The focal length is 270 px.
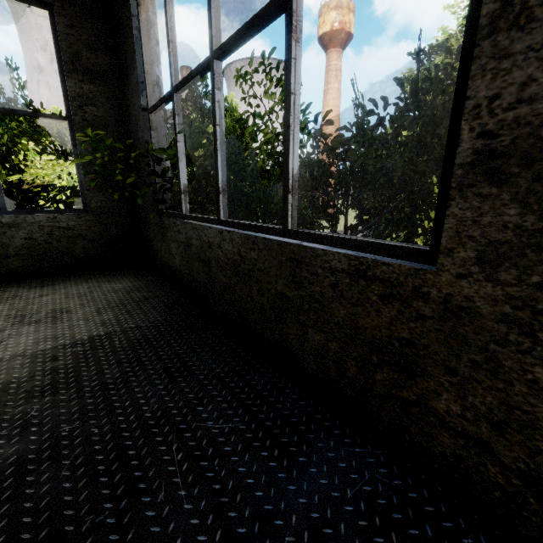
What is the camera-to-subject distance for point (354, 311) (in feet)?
4.43

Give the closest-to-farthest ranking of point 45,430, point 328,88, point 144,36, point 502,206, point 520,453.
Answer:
point 502,206 → point 520,453 → point 45,430 → point 144,36 → point 328,88

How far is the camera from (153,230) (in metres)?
4.01

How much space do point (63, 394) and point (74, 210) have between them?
3.45m

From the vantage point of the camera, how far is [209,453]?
4.25 feet

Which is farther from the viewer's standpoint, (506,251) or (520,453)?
(520,453)

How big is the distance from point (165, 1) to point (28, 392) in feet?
11.6

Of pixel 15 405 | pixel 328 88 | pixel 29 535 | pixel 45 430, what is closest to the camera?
pixel 29 535

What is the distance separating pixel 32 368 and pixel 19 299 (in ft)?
6.04

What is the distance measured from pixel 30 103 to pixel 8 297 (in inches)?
422

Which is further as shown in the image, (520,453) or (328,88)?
(328,88)

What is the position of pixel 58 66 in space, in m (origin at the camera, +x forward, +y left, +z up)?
(3.71, 2.90, 2.80)

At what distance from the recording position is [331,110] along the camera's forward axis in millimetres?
4773

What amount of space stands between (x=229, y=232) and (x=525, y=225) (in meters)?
1.80

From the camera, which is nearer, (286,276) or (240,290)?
(286,276)

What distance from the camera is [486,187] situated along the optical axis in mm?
863

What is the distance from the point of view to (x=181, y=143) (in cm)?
297

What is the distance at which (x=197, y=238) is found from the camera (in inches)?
109

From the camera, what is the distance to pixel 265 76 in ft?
14.0

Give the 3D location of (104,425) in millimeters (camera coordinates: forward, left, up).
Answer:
(1450, 891, -823)

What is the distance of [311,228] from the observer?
4.35 meters

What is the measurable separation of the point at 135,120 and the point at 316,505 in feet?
15.1

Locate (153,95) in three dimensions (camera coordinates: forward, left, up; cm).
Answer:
(350, 153, 227)
